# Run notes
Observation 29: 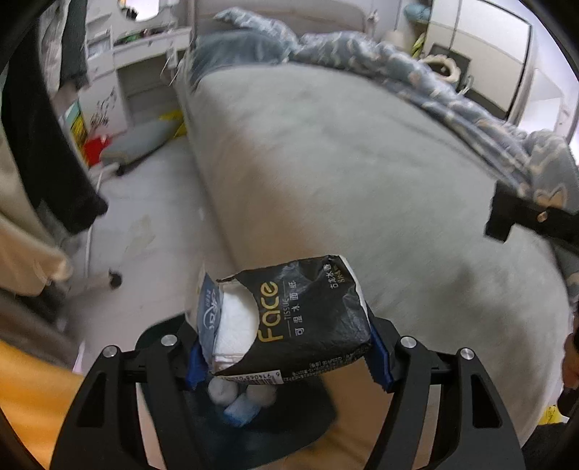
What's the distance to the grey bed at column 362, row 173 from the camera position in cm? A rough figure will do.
22 centimeters.
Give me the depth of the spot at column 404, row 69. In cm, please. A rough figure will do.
51 centimeters.
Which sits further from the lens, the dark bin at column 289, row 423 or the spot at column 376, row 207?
The dark bin at column 289, row 423.
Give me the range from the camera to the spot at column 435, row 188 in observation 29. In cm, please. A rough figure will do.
21 centimeters.
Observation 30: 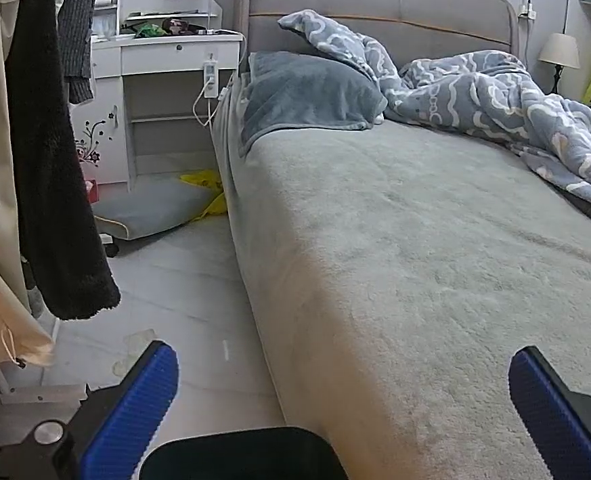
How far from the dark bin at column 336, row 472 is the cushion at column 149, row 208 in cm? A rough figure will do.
117 centimeters.
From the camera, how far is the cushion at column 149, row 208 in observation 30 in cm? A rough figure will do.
137 centimeters.
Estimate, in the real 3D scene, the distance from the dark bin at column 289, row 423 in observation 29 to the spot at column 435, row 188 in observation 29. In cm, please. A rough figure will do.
51 centimeters.
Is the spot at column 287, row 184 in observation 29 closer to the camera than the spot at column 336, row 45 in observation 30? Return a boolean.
True
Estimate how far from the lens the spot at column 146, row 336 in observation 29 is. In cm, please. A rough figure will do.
23 centimeters.
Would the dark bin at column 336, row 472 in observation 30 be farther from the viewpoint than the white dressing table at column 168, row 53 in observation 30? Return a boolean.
False
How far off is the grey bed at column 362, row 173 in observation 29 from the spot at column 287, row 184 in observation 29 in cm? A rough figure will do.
8 centimeters.
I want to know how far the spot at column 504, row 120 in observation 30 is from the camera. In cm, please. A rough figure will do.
98 centimeters.
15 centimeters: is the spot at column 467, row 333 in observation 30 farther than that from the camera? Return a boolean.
True
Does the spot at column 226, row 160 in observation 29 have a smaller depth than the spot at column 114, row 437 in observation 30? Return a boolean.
False
